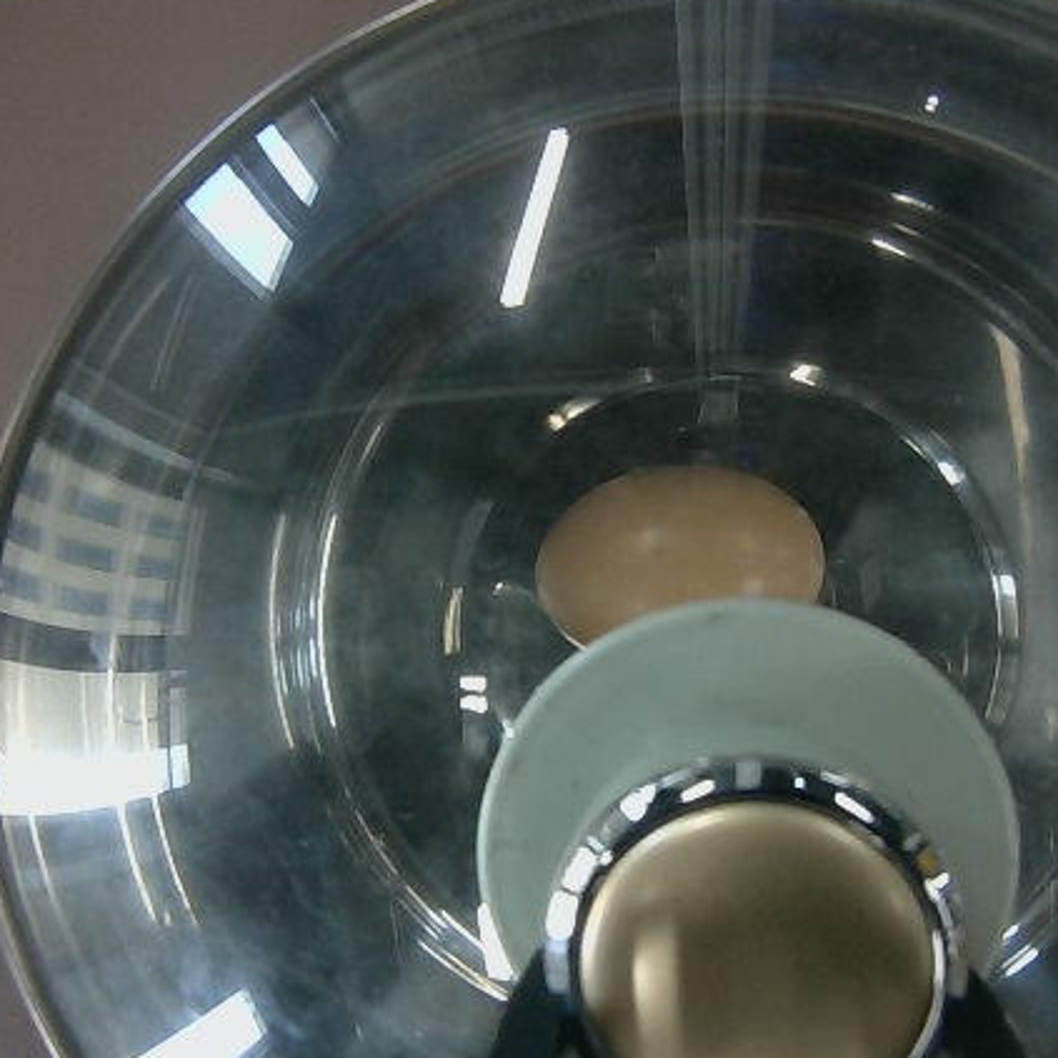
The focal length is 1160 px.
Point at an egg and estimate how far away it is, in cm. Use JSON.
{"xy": [656, 539], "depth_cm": 25.8}
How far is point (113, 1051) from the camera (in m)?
0.19
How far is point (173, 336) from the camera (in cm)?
18.3
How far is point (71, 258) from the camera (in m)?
0.30
